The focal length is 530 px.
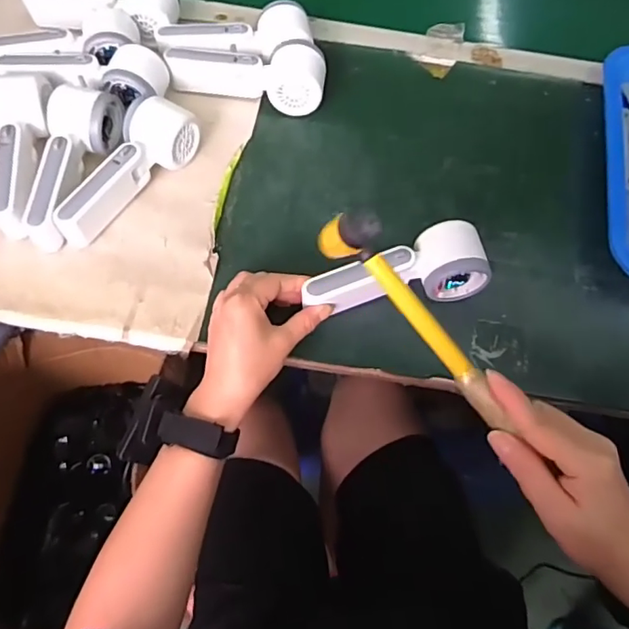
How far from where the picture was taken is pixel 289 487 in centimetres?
65.3

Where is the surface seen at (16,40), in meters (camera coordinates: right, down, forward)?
(-0.312, -0.287, 0.559)

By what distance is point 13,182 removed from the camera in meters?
0.477

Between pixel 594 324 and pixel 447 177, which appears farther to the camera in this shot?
pixel 447 177

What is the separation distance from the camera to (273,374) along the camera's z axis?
1.394 feet

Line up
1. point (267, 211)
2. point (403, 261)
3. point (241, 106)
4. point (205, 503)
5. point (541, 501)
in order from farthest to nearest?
point (241, 106), point (267, 211), point (403, 261), point (205, 503), point (541, 501)

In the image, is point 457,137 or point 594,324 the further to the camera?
point 457,137

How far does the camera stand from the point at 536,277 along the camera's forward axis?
51.8cm

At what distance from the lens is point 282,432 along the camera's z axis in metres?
0.674

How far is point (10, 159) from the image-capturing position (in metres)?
0.484

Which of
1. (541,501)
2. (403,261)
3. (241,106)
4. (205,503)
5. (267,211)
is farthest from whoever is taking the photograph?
(241,106)

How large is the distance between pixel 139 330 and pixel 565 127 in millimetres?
512

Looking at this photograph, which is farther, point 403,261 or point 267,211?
point 267,211

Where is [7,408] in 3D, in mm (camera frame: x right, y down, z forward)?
(-468, 143, 814)

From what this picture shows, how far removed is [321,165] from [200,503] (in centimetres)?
35.0

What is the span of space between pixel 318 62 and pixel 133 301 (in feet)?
1.025

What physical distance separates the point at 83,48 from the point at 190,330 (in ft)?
1.085

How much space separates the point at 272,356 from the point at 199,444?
8.6 centimetres

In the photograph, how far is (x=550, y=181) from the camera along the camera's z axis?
0.569m

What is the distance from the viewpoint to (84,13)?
0.581 meters

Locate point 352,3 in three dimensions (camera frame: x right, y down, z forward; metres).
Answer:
(0.128, -1.058, 1.817)

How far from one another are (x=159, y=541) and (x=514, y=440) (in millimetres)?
260

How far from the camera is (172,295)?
1.573ft
